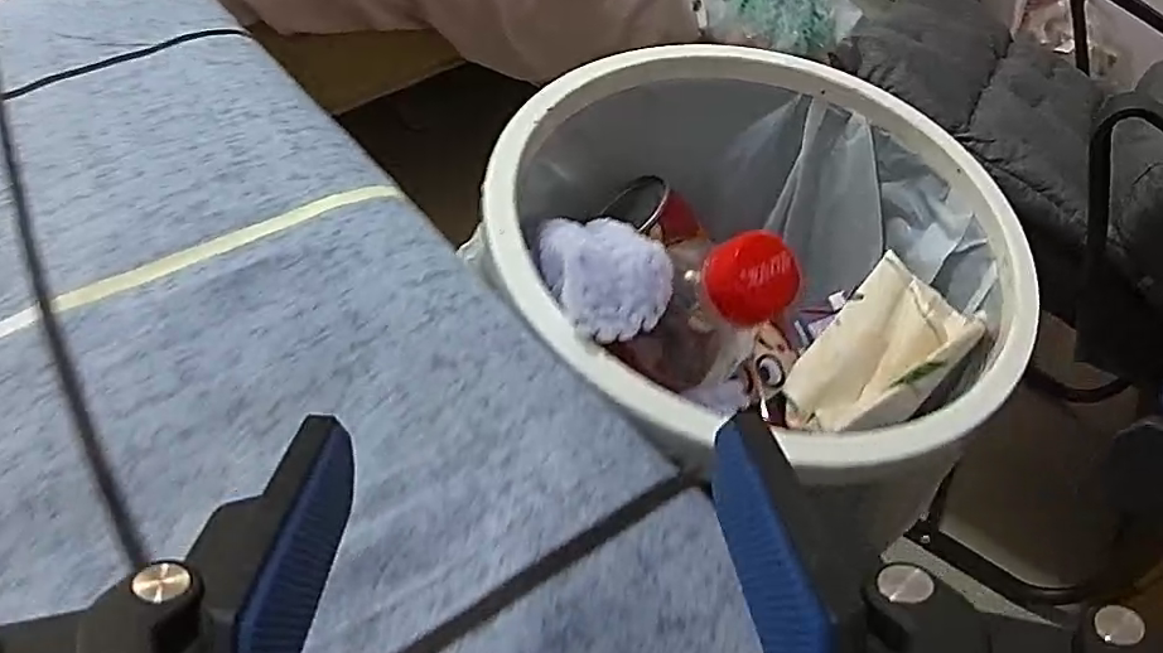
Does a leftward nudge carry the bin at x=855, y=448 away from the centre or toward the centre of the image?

toward the centre

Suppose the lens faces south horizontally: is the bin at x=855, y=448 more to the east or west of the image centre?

west

